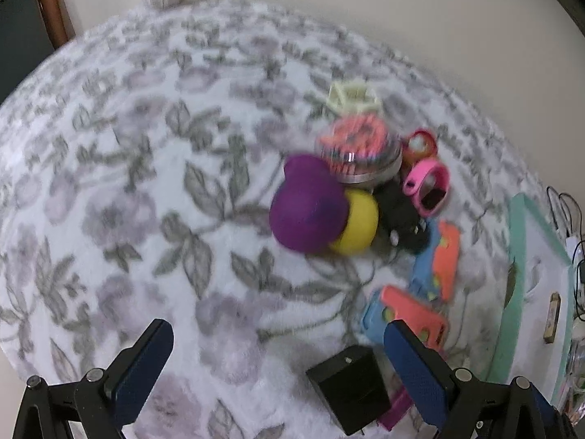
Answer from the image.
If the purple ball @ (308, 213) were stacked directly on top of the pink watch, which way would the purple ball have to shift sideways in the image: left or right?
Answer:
right
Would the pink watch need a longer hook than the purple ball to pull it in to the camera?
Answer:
yes
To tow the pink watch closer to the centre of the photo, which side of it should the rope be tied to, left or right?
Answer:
left
